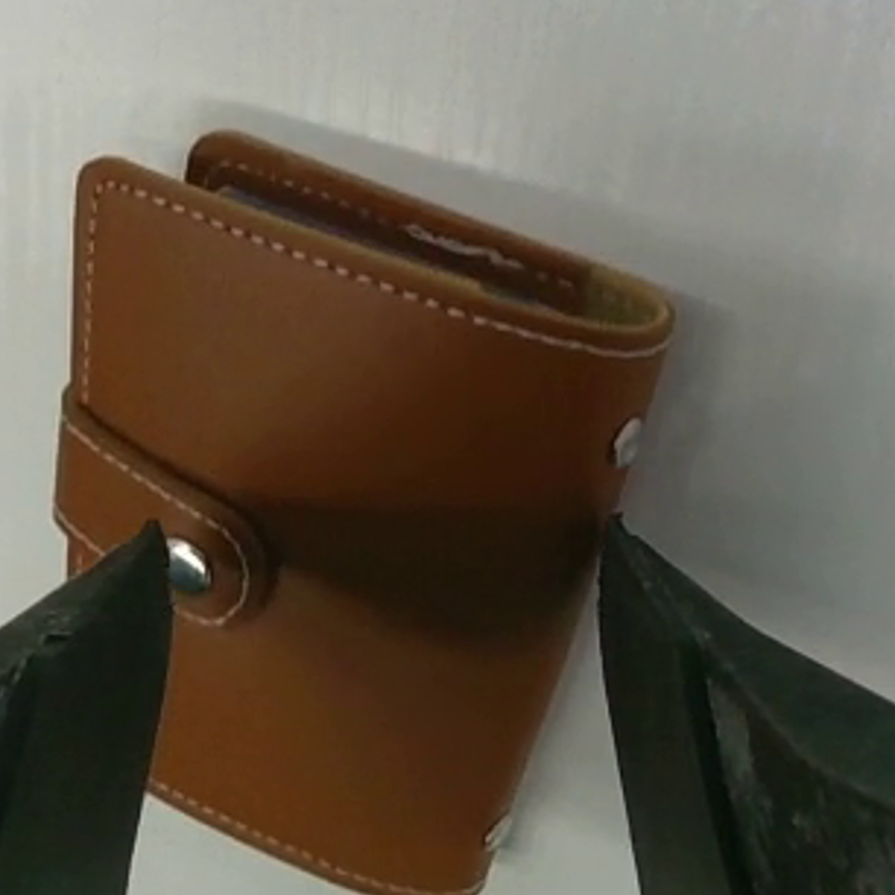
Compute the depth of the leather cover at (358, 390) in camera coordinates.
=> about 14.1 cm
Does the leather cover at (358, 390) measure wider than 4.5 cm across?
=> yes
